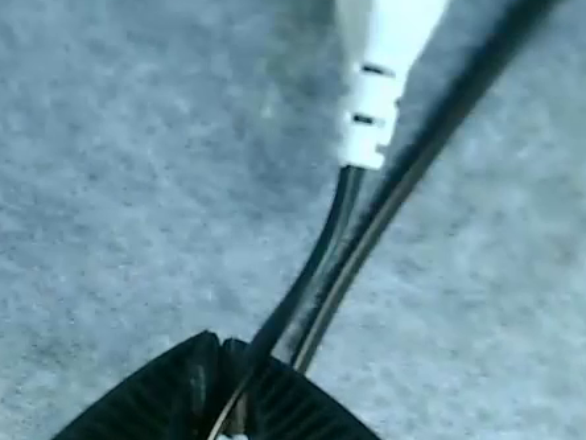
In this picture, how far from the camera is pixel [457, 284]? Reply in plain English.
From the viewpoint of this photo, pixel [457, 284] is 13.7 centimetres away.
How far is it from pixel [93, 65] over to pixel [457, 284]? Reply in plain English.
Pixel [93, 65] and pixel [457, 284] sit about 9.1 centimetres from each other.
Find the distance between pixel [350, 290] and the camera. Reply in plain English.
Pixel [350, 290] is at a depth of 14.0 centimetres.
